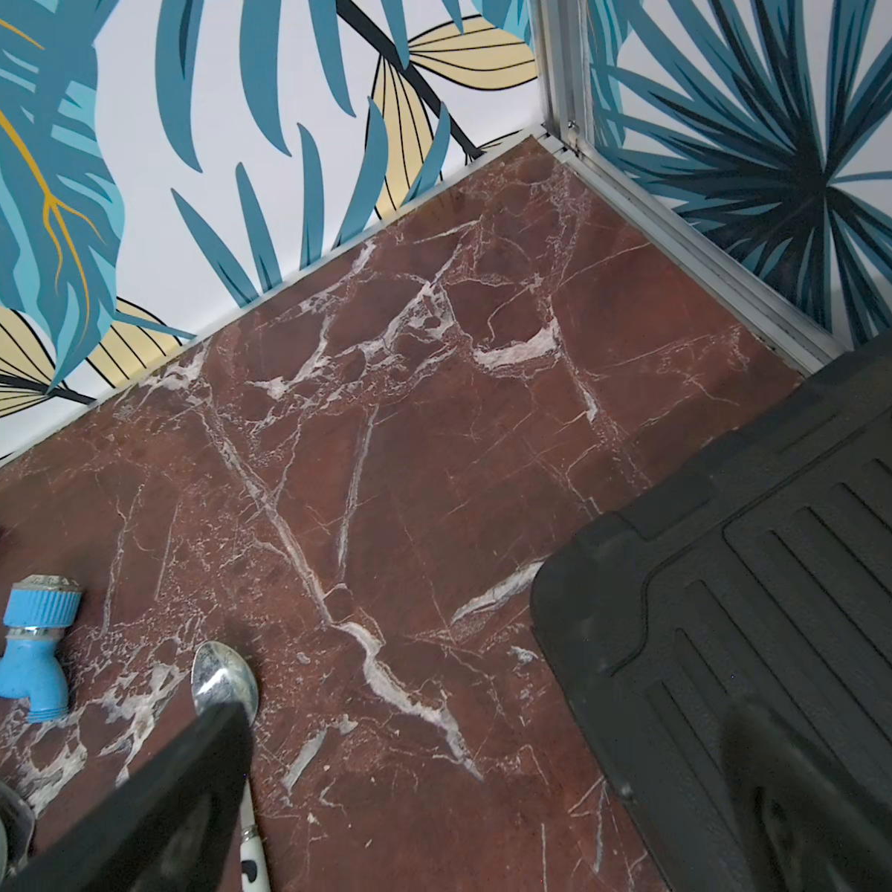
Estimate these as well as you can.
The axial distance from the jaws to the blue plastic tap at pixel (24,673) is 158 millimetres.
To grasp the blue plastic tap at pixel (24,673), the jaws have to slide left.
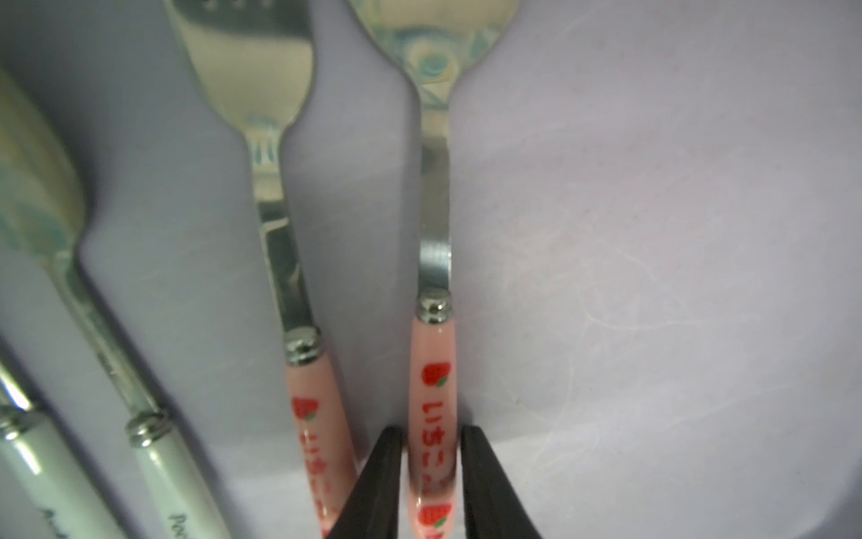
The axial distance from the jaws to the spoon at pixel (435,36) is 8 millimetres.
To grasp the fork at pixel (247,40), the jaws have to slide left.
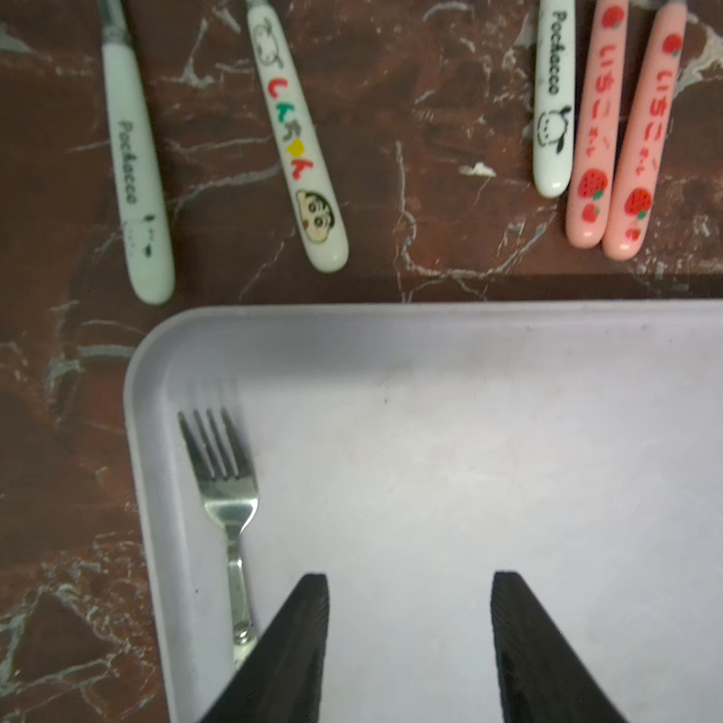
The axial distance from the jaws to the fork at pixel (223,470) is 65 millimetres.
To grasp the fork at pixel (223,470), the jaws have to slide left.
